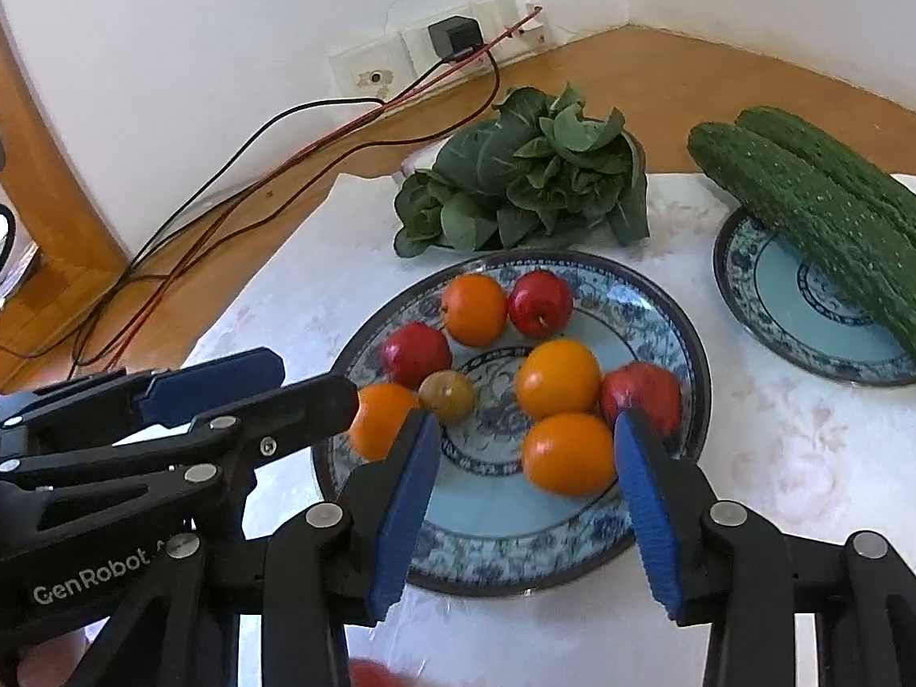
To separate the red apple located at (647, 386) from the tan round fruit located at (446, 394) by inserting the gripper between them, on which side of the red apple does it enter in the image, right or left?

Left.

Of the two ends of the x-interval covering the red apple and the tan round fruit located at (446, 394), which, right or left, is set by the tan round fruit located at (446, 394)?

Left.

